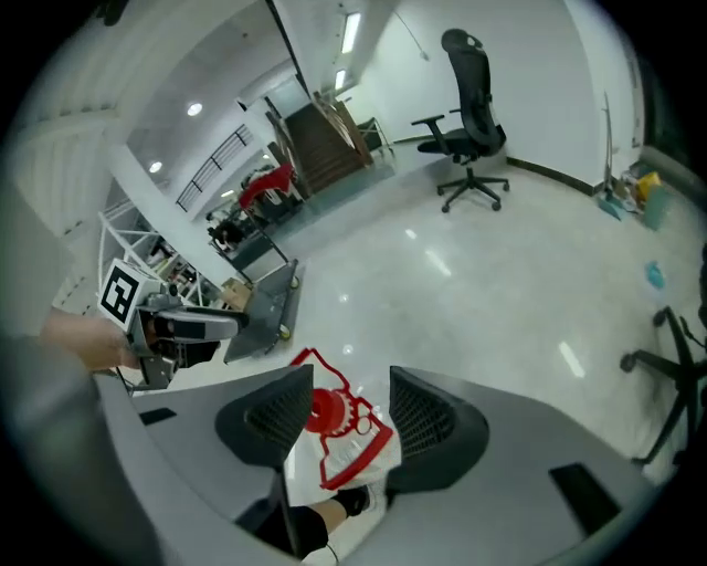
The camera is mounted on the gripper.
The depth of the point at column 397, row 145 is 3.2 m.
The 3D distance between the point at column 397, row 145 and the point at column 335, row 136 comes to 1.5 m.
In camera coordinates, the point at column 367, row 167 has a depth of 2.6 m.
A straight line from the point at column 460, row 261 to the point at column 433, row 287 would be 0.2 m long.
